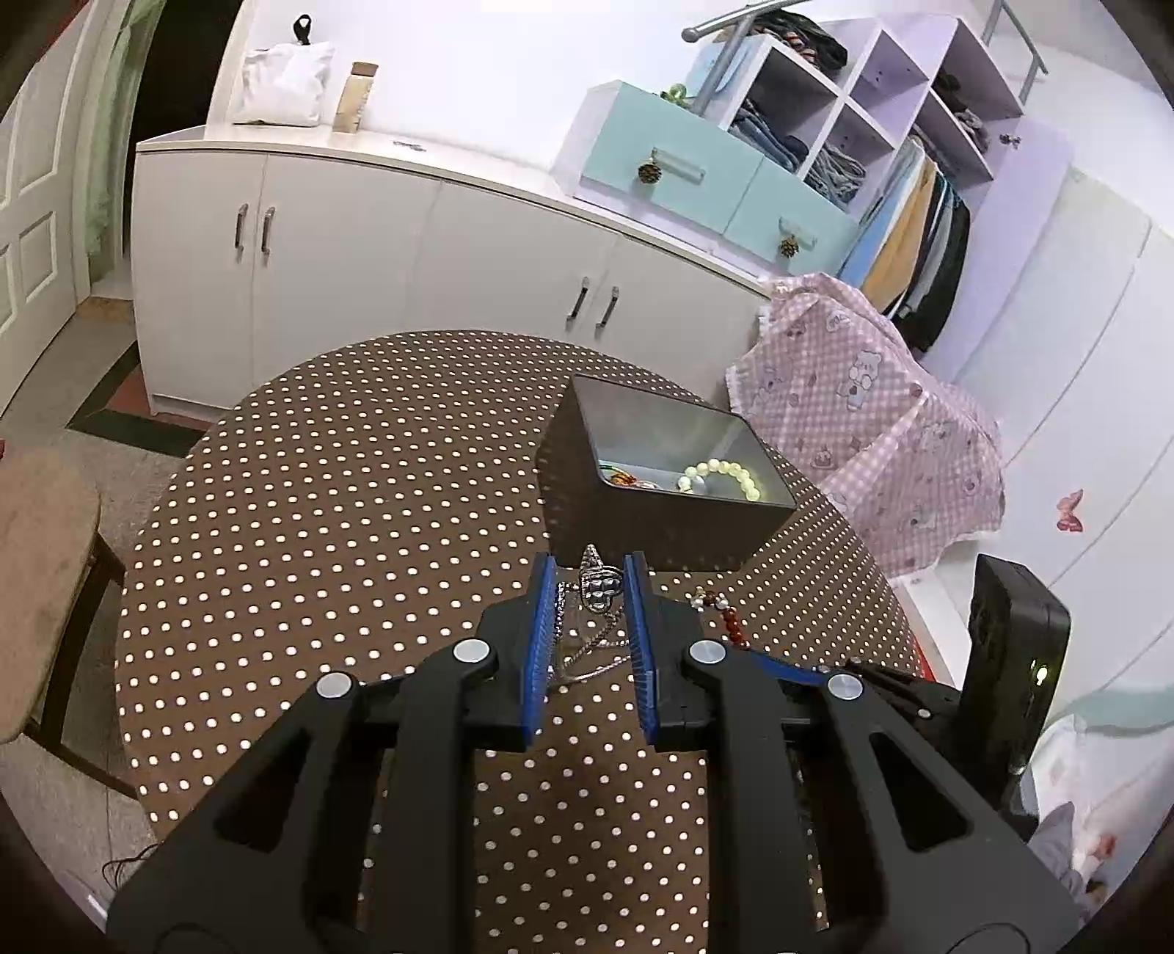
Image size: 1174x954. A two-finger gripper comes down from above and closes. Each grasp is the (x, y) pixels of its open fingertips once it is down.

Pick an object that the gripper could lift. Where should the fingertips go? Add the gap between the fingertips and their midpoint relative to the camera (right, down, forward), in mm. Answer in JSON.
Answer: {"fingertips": [[555, 612], [601, 671]], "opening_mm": 37, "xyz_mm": [-6, 90, 207]}

